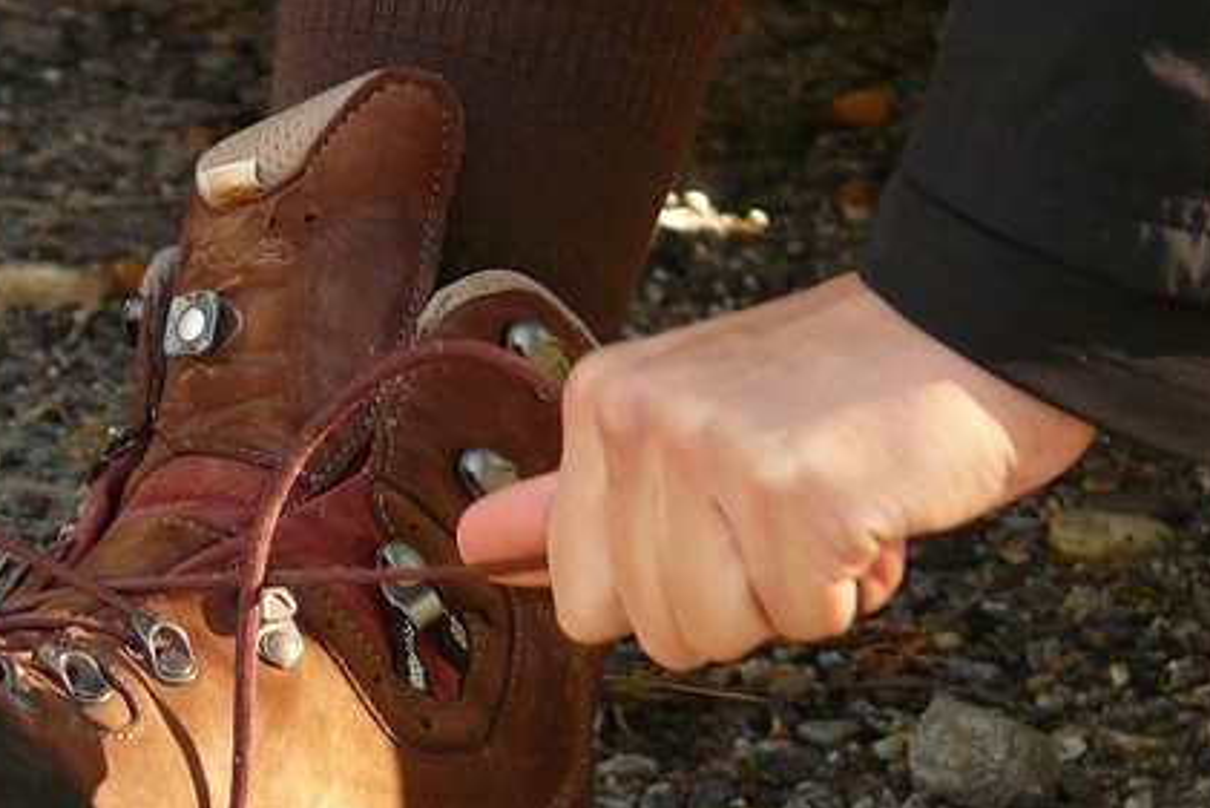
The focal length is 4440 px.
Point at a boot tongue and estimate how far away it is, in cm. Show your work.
Location: (285, 297)
Edge pixels: (130, 567), (412, 73)
Size in pixels = sqrt((412 - 130)^2 + (567 - 73)^2) = 569 px
Actual size: about 13.5 cm
Depth = focal length * actual size / size in pixels = 4440 * 13.5 / 569 = 105.3 cm
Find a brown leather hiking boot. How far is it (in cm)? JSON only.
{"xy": [116, 746], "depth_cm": 98.6}
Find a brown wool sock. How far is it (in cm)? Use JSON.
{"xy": [515, 67], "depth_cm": 107.2}
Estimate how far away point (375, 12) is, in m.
1.083
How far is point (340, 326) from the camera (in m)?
1.058
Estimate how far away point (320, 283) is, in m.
1.058
